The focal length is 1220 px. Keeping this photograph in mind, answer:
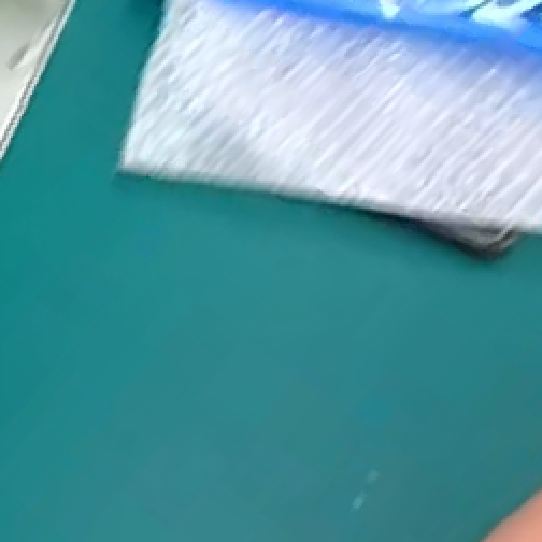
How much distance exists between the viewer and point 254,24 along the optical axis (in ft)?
2.008

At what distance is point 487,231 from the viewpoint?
0.565 m

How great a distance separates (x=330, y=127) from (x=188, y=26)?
89 millimetres

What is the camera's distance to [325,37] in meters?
0.619

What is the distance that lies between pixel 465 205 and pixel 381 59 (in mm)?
97

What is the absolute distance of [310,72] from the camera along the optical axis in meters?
0.606

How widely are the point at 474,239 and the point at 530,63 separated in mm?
101

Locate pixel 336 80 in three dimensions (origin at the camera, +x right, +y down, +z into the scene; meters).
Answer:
(0.033, -0.095, 0.606)

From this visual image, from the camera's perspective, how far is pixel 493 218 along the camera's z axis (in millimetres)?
563

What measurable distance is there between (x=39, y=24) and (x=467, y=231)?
239mm

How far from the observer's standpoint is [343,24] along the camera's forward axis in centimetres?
62.4

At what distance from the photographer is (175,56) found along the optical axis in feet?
1.925

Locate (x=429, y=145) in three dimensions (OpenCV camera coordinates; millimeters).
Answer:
(74, -59, 578)

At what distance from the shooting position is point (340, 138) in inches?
23.06

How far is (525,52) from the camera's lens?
0.607 meters

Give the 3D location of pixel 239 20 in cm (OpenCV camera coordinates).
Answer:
(-1.5, -12.7, 61.1)
